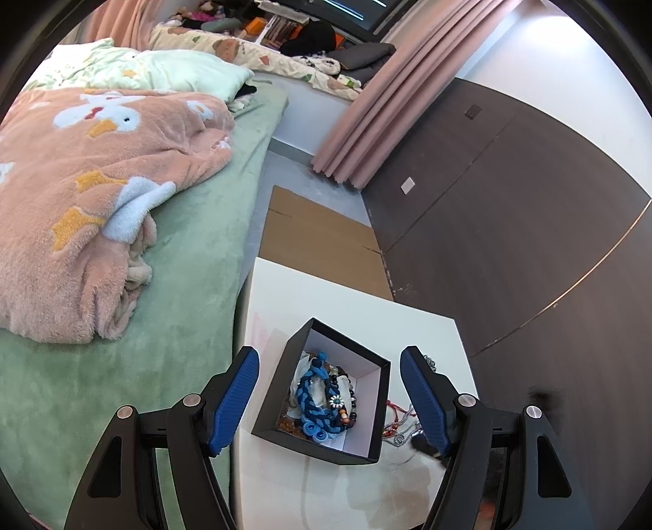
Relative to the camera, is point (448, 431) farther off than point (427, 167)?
no
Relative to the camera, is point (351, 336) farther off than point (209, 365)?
yes
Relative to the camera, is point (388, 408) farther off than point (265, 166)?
no
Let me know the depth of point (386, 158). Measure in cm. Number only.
161
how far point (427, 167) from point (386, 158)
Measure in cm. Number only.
48
